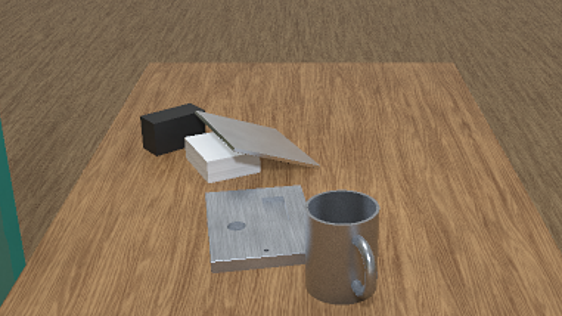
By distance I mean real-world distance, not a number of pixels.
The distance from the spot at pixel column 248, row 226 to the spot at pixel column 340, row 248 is 162mm.
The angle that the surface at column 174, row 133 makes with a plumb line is 0°.
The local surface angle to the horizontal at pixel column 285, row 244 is 0°.
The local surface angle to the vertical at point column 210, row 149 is 89°.
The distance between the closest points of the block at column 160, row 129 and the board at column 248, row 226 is 154mm.
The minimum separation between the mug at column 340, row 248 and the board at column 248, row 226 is 8mm.
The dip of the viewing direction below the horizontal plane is 25°.
